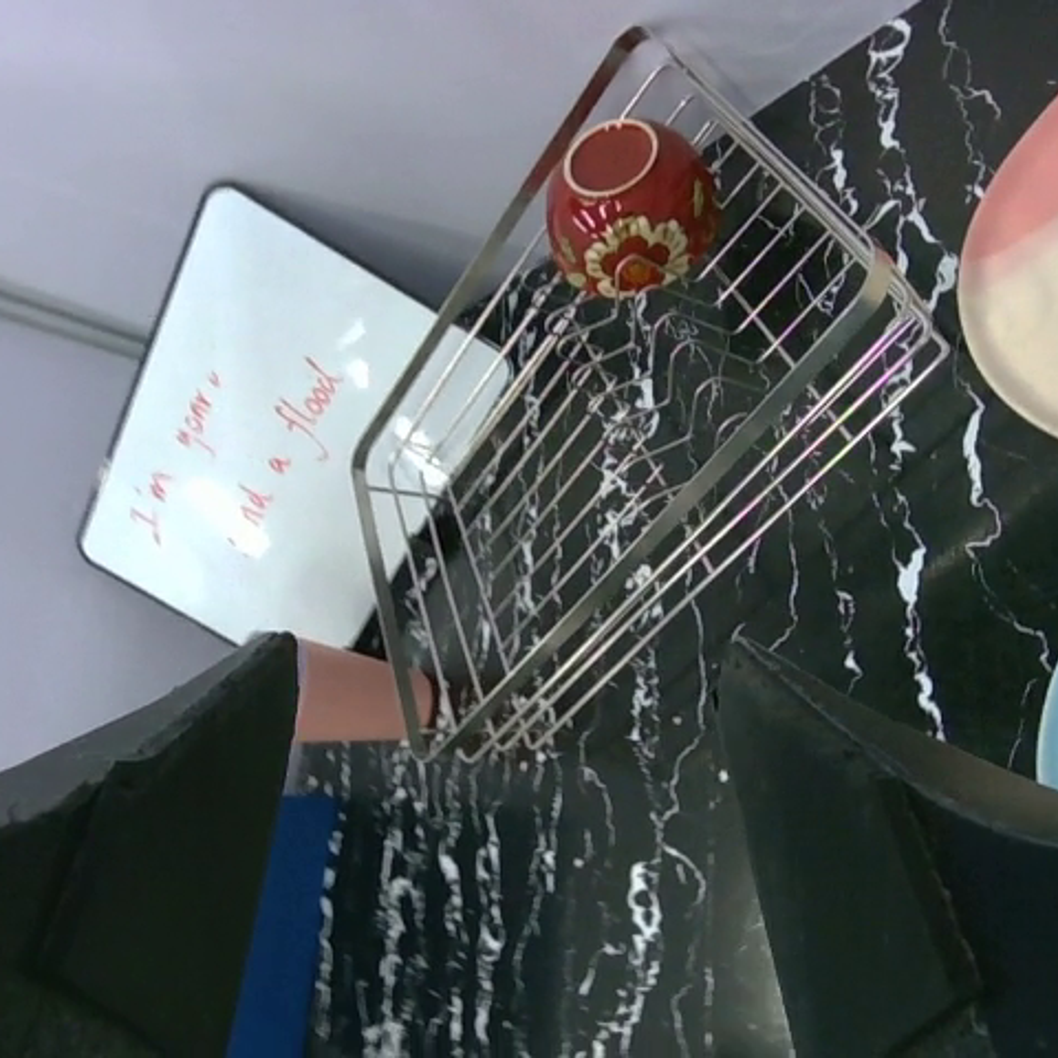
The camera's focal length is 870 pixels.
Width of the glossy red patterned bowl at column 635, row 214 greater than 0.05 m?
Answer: yep
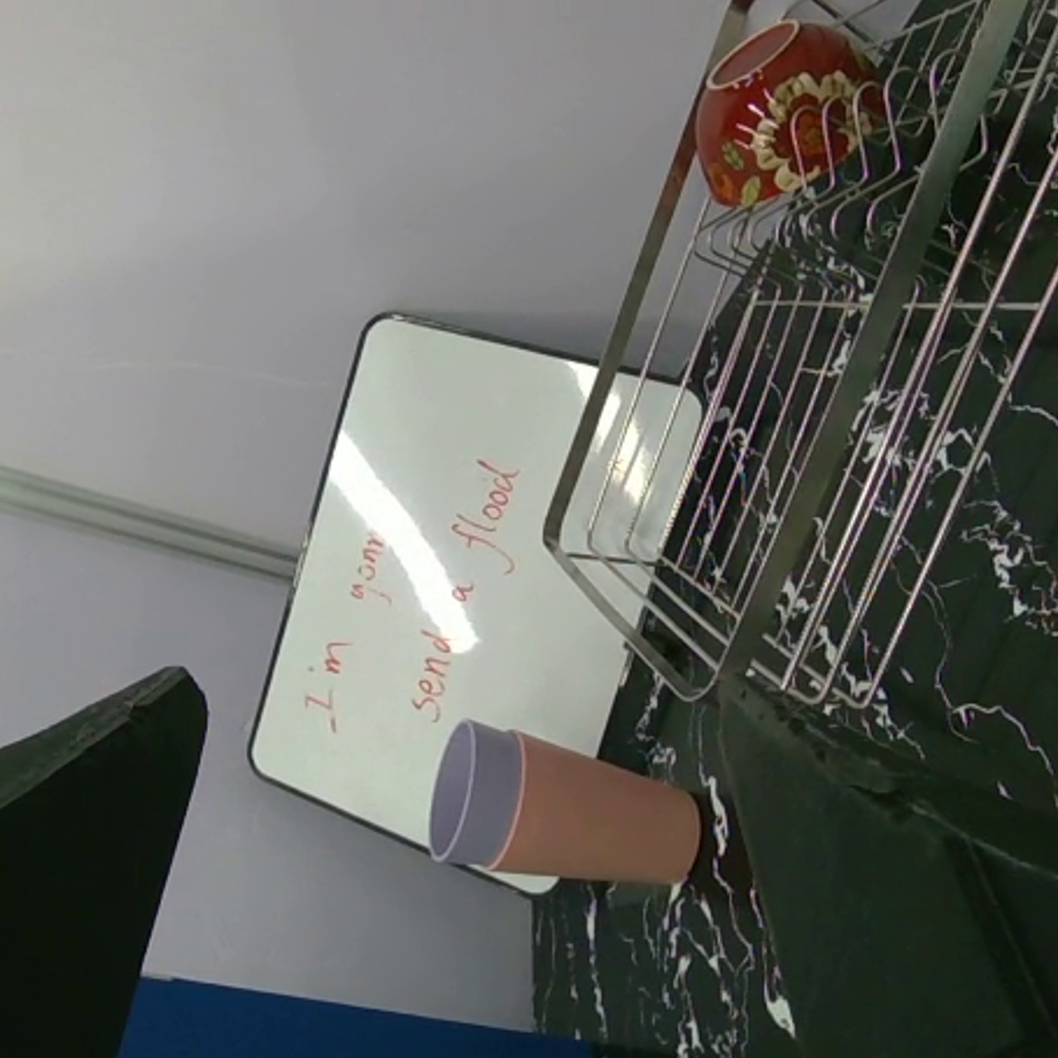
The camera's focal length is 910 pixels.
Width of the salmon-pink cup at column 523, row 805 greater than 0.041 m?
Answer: yep
